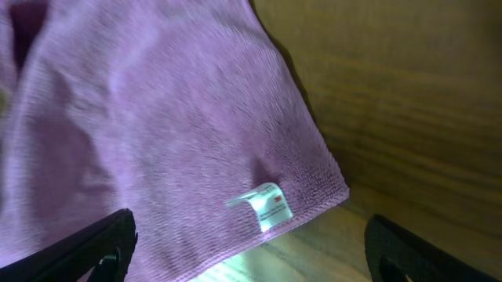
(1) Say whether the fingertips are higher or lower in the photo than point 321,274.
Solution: Higher.
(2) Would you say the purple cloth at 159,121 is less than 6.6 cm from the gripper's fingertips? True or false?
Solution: False.
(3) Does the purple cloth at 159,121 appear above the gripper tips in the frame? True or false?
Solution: True.
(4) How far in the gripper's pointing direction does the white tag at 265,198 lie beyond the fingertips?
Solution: 4.2 cm.
